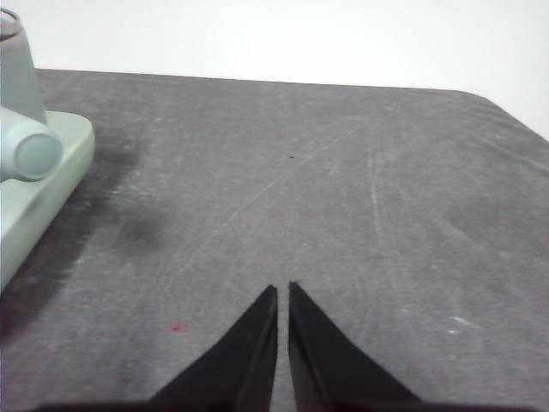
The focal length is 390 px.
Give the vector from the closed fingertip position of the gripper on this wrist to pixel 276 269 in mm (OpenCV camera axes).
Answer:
(-5, 20, 172)

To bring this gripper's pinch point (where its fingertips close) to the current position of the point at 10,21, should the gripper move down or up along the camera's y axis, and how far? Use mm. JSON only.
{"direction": "up", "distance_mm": 156}

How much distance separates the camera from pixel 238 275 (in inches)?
11.29

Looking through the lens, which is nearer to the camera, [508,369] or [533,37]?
[508,369]

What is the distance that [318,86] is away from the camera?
0.69 m

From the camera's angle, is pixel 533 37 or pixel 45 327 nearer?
pixel 45 327

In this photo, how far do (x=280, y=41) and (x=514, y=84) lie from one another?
1.435 feet

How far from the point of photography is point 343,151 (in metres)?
0.48

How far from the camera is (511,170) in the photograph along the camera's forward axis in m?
0.47

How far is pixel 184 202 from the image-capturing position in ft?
1.18

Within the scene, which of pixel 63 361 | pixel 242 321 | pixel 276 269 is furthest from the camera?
pixel 276 269

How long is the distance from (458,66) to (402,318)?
1.902ft

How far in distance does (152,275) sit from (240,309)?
7.1cm

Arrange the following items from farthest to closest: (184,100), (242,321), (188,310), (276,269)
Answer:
(184,100), (276,269), (188,310), (242,321)

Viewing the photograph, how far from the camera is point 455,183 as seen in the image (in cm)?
43.2

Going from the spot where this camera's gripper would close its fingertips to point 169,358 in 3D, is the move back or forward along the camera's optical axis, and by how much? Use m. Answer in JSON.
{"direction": "forward", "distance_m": 0.104}

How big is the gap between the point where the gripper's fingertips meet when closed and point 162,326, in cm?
15.1

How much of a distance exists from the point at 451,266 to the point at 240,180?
21.3cm

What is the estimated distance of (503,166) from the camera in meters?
0.47

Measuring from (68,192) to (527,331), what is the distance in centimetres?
35.6

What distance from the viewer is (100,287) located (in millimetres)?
268

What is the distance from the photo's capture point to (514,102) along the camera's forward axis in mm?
733

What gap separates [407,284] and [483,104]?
0.52 m

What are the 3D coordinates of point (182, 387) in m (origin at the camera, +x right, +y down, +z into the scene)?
(-0.018, 0.033, 0.070)

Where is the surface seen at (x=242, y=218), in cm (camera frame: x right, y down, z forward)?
(-3.5, 1.2, 34.6)

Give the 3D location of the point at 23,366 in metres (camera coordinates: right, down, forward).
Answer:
(-0.144, 0.090, 0.216)

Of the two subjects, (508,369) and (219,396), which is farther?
(508,369)
